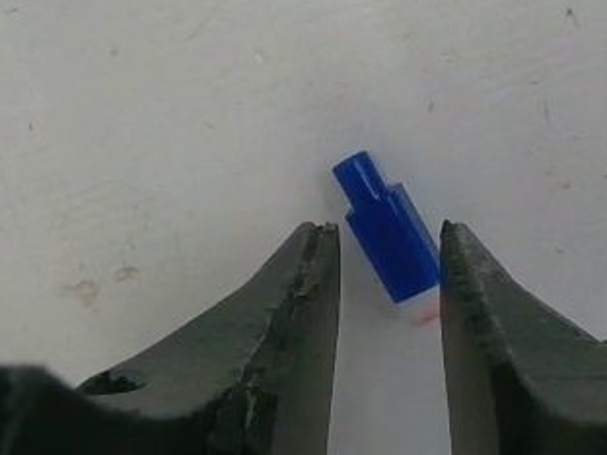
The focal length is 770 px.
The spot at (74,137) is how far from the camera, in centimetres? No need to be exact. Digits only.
19

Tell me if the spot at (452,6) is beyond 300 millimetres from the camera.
No

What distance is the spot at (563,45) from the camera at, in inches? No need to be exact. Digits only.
6

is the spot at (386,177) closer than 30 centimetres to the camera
Yes

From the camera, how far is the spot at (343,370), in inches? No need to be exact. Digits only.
7

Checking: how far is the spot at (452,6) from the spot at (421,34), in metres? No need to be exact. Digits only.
0.01

